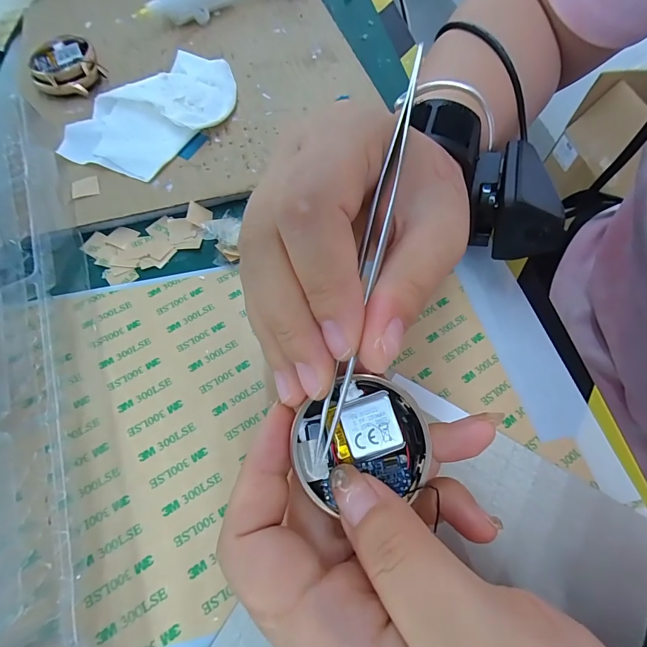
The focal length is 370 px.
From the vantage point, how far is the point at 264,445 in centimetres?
11.4

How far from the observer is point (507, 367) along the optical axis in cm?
18.5

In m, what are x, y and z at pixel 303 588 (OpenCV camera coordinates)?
(-0.005, 0.064, 0.090)

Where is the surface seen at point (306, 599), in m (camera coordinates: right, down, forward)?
(-0.004, 0.065, 0.088)

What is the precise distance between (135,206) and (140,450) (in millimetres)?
142

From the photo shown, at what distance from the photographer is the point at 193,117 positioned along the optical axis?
243 mm

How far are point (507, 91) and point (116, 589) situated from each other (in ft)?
0.998

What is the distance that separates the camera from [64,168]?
0.235m

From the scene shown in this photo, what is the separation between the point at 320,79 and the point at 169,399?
25.1 centimetres

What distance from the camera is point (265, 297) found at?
0.354ft

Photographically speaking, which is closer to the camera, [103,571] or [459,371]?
[103,571]

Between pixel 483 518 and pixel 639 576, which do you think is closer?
pixel 483 518

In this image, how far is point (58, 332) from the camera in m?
0.191

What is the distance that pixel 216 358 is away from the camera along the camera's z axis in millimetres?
187

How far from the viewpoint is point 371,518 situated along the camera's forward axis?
96mm

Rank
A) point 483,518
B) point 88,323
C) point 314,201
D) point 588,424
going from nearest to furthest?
point 314,201 < point 483,518 < point 588,424 < point 88,323

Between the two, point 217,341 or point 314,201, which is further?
point 217,341

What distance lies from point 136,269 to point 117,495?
0.387 ft

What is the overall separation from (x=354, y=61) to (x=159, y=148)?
0.561ft

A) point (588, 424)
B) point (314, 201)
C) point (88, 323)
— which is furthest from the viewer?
point (88, 323)

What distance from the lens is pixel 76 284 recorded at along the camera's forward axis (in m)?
0.205

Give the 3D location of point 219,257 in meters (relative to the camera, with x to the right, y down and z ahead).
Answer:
(-0.060, -0.038, 0.214)
